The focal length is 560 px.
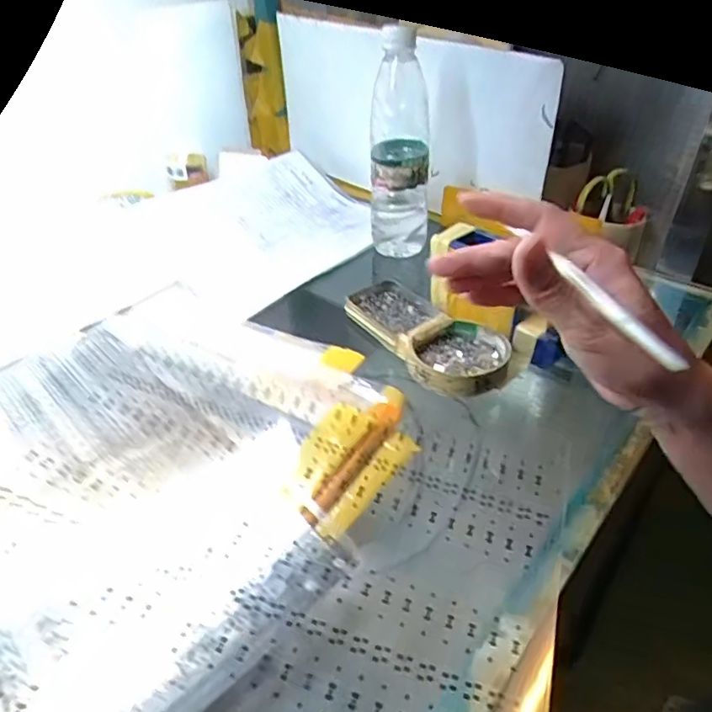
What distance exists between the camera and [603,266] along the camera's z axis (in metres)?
0.278

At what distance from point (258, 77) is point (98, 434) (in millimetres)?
637

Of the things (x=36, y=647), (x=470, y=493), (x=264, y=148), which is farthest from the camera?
(x=264, y=148)

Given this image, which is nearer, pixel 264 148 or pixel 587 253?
pixel 587 253

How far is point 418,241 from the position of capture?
2.277ft

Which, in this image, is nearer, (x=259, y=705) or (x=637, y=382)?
(x=259, y=705)

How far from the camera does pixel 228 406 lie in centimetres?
37.2

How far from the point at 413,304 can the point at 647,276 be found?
265 millimetres

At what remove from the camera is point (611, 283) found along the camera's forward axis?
275mm

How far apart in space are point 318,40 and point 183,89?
225 mm

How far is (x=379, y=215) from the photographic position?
0.648 m

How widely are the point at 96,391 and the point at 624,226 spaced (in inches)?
22.55

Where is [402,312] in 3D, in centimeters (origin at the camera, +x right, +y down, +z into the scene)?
(4.6, -4.3, 55.7)

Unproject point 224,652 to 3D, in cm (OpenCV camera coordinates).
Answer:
(-6.1, 13.7, 26.1)

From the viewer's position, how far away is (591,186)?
2.132 ft

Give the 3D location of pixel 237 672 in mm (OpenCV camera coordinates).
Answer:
(-54, 143, 255)

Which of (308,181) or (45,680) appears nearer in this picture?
(45,680)

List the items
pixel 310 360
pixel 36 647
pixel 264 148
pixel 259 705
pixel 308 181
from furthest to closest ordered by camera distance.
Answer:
pixel 264 148 → pixel 308 181 → pixel 310 360 → pixel 36 647 → pixel 259 705

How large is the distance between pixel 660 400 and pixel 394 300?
1.053ft

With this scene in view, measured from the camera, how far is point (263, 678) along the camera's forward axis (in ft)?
0.834

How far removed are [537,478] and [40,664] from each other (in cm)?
28.1

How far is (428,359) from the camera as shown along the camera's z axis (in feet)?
1.611

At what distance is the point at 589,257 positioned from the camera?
27.9 centimetres
